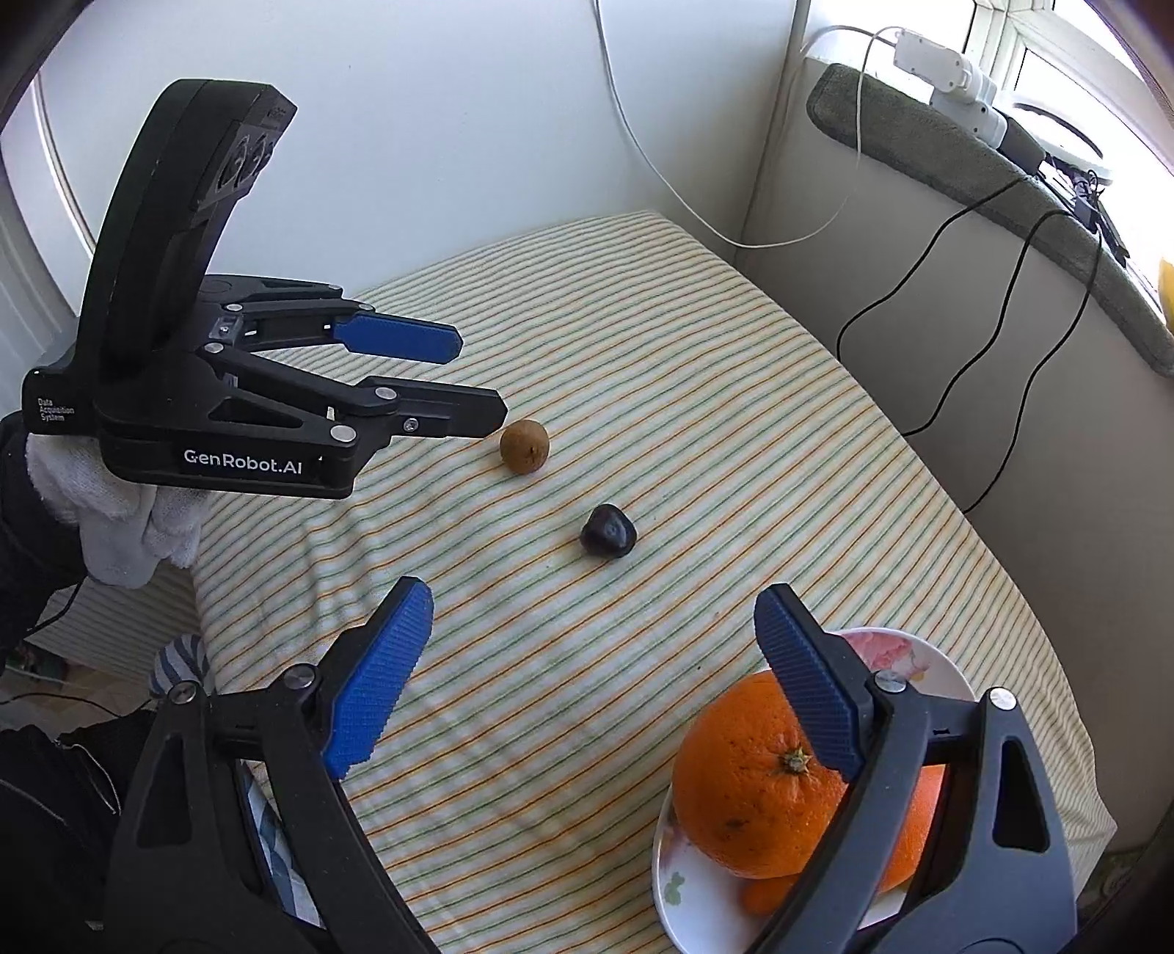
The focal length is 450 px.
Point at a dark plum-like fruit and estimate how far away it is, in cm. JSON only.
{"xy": [608, 531], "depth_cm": 19.9}
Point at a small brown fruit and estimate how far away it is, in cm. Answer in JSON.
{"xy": [525, 446], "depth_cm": 21.7}
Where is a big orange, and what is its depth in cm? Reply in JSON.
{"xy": [748, 786], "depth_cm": 9.2}
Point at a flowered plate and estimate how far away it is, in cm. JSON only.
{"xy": [916, 660], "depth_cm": 15.4}
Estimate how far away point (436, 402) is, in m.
0.143
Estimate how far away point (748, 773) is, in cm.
9.5
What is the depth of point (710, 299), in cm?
31.0
